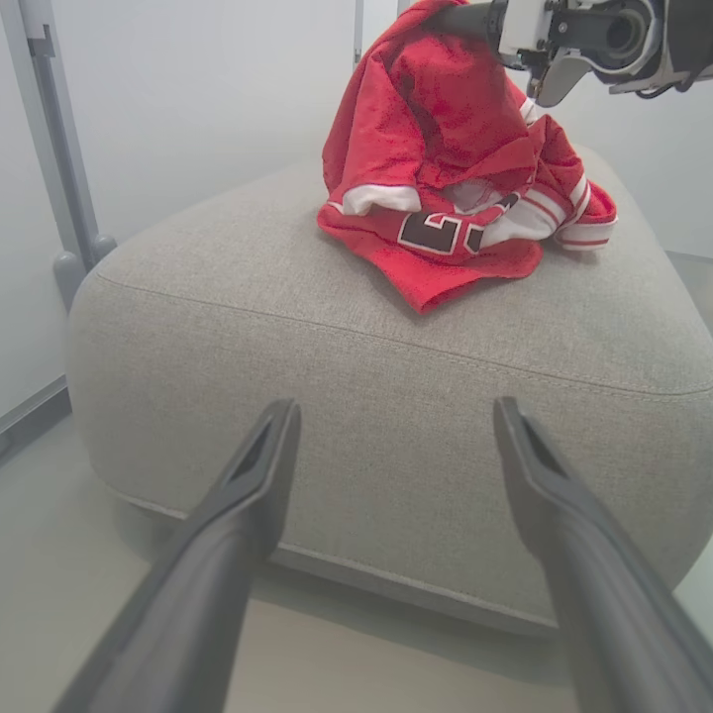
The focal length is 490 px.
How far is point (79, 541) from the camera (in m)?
0.523
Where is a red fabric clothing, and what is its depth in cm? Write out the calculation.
Location: (444, 150)
Endpoints: (357, 66), (515, 278)
Size in the image = √((515 − 357)² + (278 − 66)²) = 264 px
Physical size ≈ 19.5 cm
Depth = focal length × physical size / size in the image = 490 × 19.5 / 264 = 36.2 cm
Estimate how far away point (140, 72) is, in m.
0.685
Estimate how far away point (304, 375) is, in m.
0.335
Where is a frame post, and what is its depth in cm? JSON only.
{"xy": [53, 128], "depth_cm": 58.0}
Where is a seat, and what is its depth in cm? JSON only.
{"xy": [406, 328], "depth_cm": 32.8}
